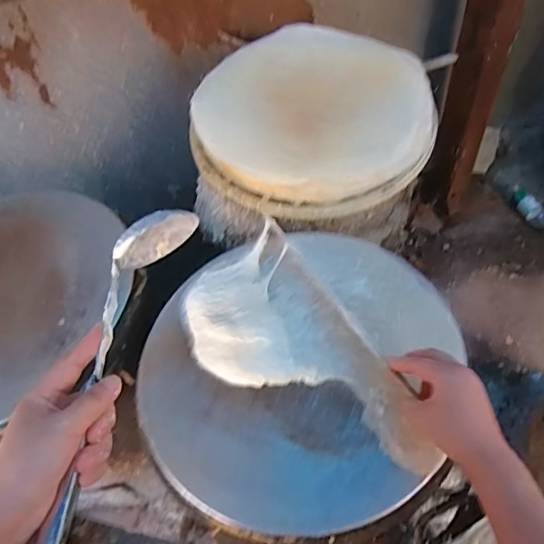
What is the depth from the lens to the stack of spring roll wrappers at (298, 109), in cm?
78.5
